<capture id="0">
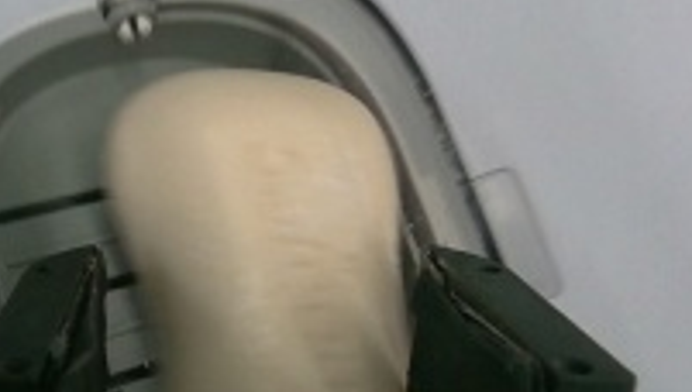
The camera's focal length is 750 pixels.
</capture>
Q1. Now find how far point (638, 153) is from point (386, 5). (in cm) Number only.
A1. 7.2

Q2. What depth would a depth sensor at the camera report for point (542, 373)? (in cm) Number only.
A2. 7.4

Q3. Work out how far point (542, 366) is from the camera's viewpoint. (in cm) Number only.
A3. 7.4

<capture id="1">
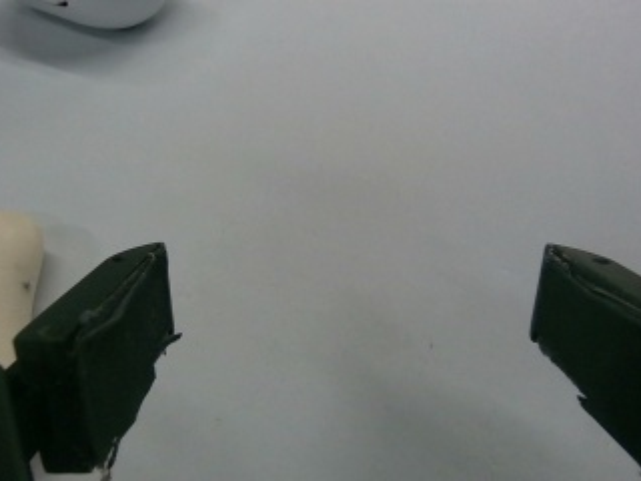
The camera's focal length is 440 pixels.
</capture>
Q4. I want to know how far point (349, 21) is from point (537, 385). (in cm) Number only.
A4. 22.8

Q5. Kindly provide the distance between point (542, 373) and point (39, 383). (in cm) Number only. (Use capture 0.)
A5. 4.7

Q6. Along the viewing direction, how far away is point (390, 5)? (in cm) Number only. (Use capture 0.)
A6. 19.8

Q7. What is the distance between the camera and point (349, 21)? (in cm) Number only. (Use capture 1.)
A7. 26.9

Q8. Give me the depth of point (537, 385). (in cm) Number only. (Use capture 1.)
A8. 14.6

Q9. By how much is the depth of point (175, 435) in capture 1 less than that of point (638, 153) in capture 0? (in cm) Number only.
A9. 6.9

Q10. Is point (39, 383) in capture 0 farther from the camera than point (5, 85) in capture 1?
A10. No.

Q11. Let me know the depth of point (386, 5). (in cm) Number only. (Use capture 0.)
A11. 19.8

